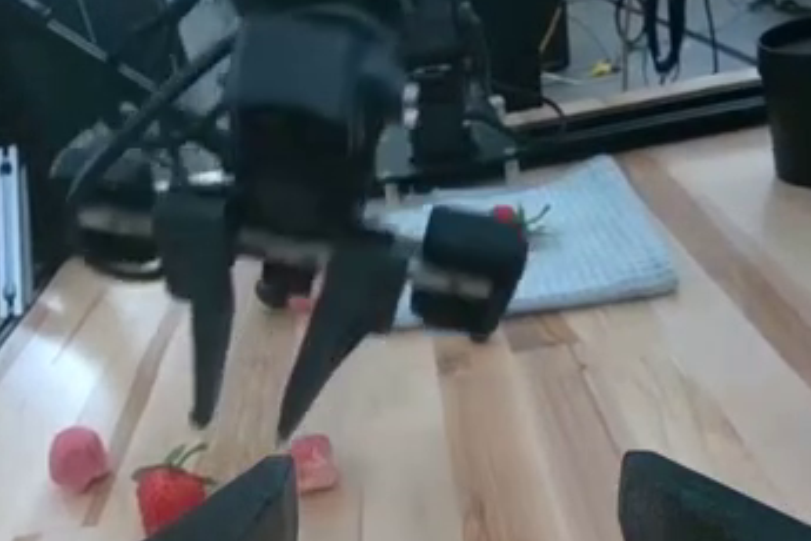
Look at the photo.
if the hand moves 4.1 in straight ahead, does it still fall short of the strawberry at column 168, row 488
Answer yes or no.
Yes.

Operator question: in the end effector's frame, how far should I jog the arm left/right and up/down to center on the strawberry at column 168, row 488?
Left 11.1 cm / down 12.6 cm.

